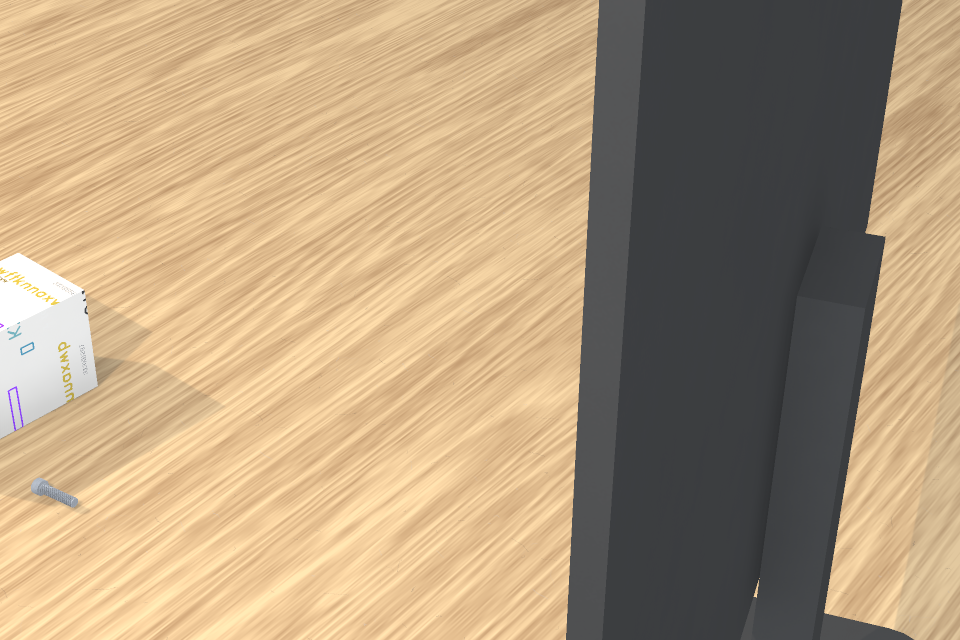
Give me the range from the camera to the bolt seen at [52, 492]. Answer: It's about 95.4 cm away.
Checking: how far is the point at [568, 445] from my camera right now? Answer: Around 100.6 cm.
The point at [399, 225] is less than 64 cm from camera, true? Answer: nope
